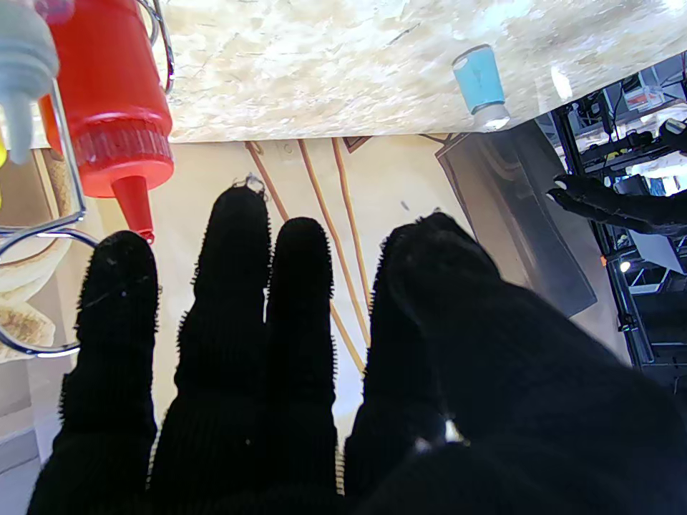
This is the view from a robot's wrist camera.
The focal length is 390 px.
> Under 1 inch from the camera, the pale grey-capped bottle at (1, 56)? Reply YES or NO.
NO
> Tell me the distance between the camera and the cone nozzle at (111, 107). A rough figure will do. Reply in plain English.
5 inches or so.
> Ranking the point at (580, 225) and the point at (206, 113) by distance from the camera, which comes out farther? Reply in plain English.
It's the point at (580, 225).
